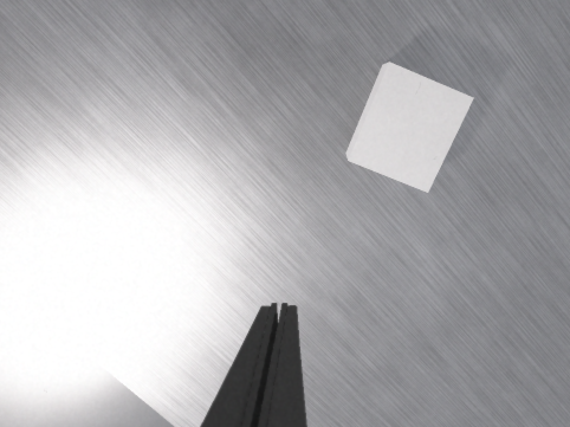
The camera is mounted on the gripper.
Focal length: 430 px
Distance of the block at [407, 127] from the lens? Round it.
roughly 7 inches

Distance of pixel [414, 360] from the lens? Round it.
roughly 9 inches

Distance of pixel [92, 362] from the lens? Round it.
roughly 10 inches

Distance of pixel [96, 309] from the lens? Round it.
roughly 10 inches

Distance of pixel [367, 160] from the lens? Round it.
roughly 7 inches

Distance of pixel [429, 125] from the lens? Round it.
roughly 7 inches

